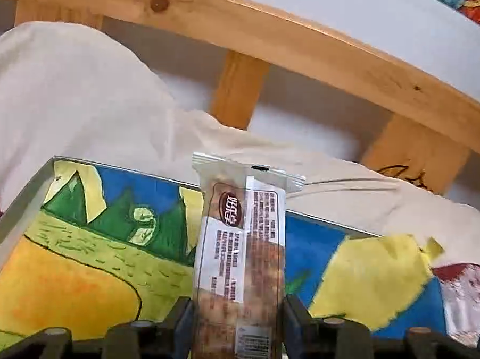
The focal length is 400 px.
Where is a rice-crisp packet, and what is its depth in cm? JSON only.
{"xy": [239, 270], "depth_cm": 16.1}
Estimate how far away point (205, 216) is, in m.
0.173
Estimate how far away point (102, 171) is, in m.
0.332
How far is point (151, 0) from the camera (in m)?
0.357
